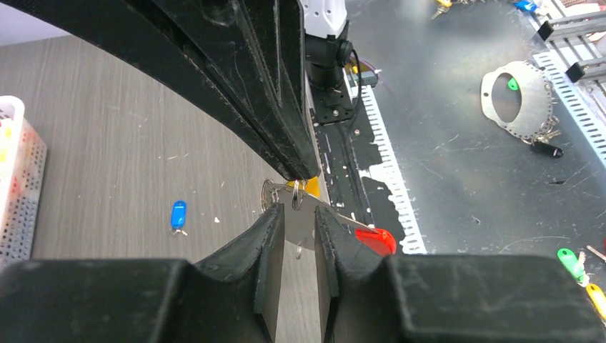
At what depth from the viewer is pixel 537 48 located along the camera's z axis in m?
0.62

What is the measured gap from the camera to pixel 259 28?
4.56 inches

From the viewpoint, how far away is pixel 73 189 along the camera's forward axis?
21.78 inches

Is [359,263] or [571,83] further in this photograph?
[571,83]

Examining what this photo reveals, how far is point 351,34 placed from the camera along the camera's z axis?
0.67 metres

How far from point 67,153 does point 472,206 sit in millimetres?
737

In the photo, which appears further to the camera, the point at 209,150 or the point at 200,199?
the point at 209,150

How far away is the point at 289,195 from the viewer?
0.514 feet

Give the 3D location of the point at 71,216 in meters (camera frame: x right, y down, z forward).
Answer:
(-0.404, 0.074, 0.532)

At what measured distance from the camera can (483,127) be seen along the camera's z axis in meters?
0.56

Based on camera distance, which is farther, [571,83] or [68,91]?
[68,91]

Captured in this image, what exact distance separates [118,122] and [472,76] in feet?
2.31

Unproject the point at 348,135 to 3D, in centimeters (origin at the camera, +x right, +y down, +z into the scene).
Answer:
(8.3, -7.0, 56.5)

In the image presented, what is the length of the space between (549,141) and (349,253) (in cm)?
62.1

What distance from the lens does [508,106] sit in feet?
1.87

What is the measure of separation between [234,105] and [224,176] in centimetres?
45.5

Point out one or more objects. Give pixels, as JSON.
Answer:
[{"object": "yellow key tag", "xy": [309, 186]}]

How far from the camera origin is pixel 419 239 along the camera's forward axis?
0.48m
